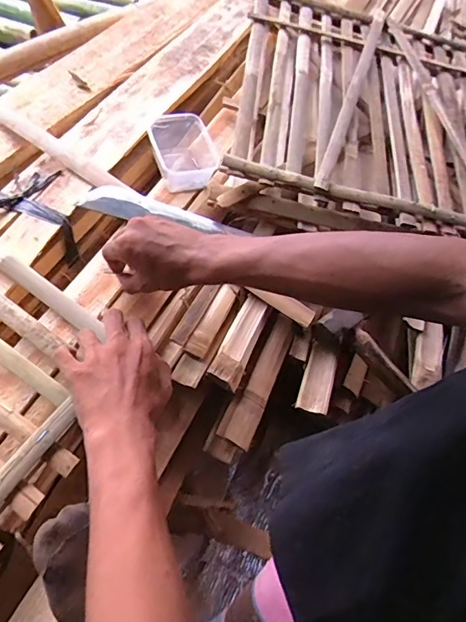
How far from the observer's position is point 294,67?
71.7 centimetres

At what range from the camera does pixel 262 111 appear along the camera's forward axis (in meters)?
0.692

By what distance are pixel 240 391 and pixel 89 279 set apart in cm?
22.0

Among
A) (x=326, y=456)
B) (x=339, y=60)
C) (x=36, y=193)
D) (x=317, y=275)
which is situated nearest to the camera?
(x=326, y=456)

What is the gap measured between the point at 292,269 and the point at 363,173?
335 millimetres

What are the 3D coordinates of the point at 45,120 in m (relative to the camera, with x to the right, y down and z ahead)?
(-0.271, -0.275, 0.633)

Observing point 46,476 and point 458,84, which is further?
point 458,84

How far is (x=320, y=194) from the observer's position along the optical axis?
0.583 m

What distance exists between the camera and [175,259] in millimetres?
436

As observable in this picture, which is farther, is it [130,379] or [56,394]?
[56,394]

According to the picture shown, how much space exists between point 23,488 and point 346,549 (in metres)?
0.277

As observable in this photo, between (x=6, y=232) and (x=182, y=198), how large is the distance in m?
0.228

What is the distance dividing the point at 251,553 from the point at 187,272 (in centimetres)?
33.7

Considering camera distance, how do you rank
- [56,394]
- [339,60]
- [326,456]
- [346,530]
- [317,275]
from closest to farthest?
1. [346,530]
2. [326,456]
3. [317,275]
4. [56,394]
5. [339,60]

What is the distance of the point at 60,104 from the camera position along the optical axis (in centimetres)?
65.3

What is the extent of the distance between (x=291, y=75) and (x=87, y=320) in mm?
516

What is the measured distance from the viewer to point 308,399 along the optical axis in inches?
20.52

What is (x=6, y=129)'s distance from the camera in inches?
23.62

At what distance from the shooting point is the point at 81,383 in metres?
0.393

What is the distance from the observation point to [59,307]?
482 mm

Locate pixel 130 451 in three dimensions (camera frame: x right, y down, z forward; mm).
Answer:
(-80, 109, 346)

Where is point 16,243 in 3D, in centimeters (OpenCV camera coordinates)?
(-25.3, -7.8, 51.4)

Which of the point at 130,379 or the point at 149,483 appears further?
the point at 130,379
